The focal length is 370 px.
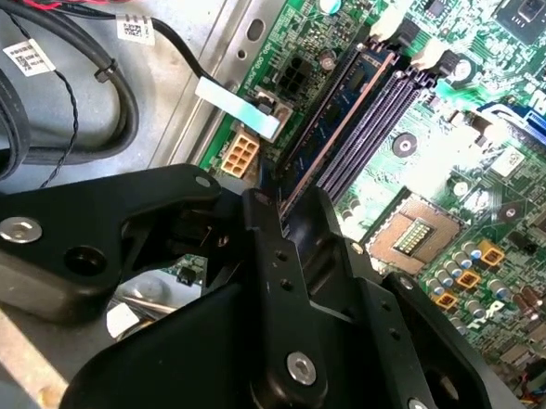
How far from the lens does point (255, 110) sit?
0.472ft

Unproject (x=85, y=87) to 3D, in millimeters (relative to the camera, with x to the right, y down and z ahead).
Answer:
(-88, -55, 170)

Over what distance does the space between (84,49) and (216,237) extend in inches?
3.98

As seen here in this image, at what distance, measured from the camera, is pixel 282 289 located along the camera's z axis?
79mm

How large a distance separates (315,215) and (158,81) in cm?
10.0

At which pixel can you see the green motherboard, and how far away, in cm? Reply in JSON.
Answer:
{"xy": [460, 165], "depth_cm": 18.2}

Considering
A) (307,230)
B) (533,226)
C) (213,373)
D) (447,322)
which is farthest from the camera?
(533,226)

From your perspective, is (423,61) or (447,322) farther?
(423,61)

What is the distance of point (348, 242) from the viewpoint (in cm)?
12.1

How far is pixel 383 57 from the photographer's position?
0.120 metres

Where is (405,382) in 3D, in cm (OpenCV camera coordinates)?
(2.5, 3.3, 6.9)

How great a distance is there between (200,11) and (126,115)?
5.7 centimetres

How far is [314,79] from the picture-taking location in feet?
0.516

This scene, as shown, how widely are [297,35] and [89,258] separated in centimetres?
12.2

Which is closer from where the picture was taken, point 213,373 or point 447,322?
point 213,373

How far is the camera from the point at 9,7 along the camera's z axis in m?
0.129

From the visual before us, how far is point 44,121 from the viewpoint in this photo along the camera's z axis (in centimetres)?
17.6

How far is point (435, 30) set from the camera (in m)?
0.151
